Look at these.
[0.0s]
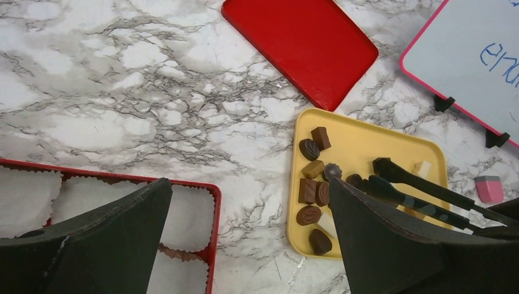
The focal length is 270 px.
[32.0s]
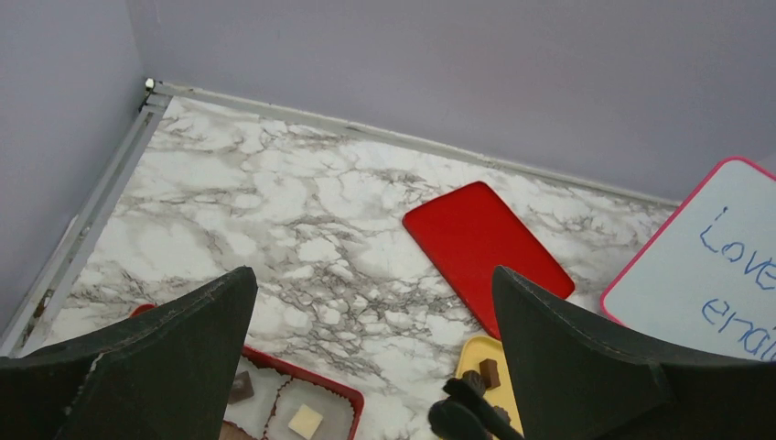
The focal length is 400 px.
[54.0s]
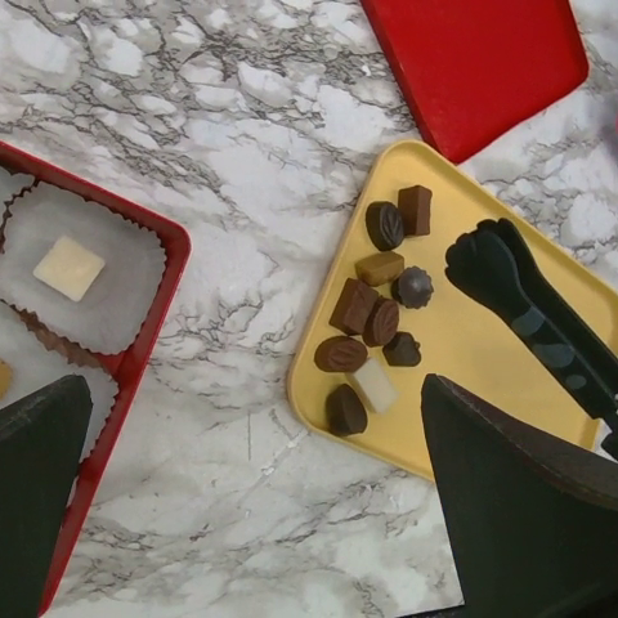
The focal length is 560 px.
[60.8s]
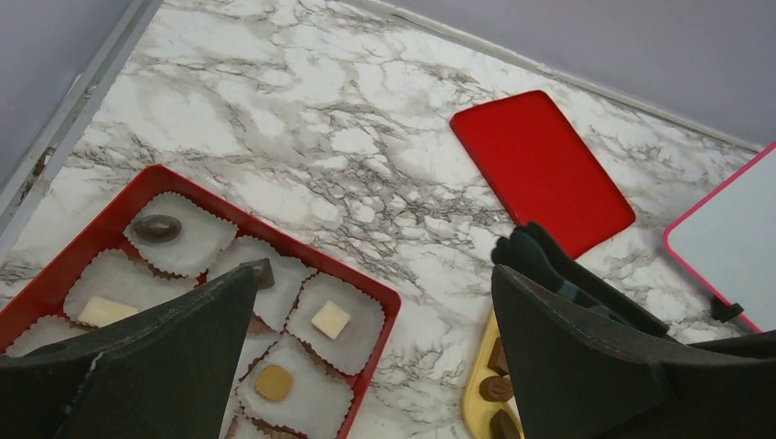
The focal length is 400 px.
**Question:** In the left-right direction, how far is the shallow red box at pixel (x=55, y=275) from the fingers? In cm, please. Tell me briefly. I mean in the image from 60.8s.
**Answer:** Around 24.0 centimeters to the left.

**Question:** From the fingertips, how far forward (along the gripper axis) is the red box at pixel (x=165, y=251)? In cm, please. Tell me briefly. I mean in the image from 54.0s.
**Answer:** Roughly 15.3 centimeters ahead of the tips.

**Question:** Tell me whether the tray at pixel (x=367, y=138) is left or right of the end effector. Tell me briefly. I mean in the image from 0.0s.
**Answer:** Right, that's it.

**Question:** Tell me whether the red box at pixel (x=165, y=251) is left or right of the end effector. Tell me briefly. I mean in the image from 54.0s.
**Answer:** My answer: left.

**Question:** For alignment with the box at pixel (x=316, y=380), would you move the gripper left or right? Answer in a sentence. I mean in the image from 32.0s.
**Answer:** I'm going with left.

